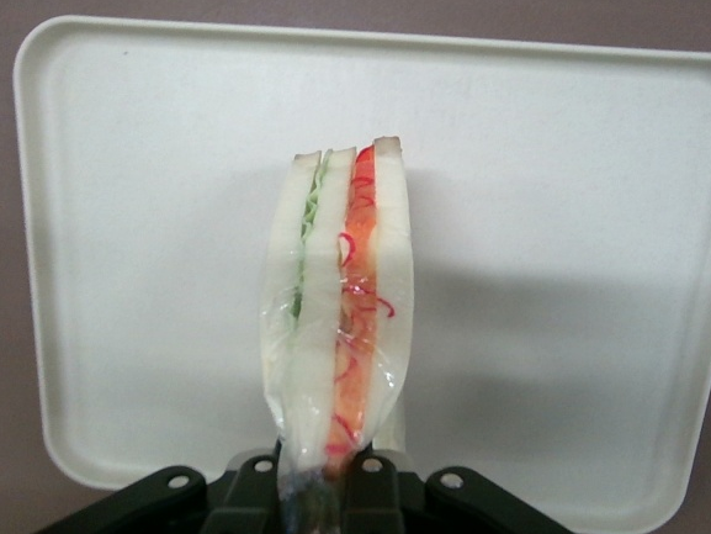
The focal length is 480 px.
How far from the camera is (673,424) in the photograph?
0.268m

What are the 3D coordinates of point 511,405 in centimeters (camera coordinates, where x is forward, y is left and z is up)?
(27.3, -9.1, -8.0)

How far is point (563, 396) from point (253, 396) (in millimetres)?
182

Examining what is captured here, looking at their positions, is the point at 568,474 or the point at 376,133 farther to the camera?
the point at 568,474

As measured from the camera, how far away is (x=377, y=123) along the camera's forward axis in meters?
0.250

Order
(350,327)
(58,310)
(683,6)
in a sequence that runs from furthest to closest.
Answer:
(58,310)
(683,6)
(350,327)

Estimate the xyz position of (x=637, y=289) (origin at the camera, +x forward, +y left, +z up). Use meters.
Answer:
(0.255, -0.154, -0.012)

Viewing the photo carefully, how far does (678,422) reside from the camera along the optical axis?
0.267 meters

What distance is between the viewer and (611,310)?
0.258 m

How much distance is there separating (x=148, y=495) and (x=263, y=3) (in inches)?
9.13

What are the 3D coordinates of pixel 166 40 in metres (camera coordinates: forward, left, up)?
(0.251, 0.098, 0.118)

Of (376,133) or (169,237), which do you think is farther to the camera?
(169,237)

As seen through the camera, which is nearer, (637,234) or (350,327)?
(350,327)

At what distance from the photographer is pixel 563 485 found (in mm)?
280

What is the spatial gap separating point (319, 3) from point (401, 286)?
0.176m

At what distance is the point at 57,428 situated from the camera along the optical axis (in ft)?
0.982

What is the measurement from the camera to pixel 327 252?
146mm

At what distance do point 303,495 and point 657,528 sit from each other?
0.278 meters

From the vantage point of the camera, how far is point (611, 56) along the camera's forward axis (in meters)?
0.234

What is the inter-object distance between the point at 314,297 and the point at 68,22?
226 millimetres

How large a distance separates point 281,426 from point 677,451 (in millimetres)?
262

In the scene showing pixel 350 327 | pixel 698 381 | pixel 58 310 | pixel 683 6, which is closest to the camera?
pixel 350 327

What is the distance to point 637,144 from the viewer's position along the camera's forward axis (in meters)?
0.241
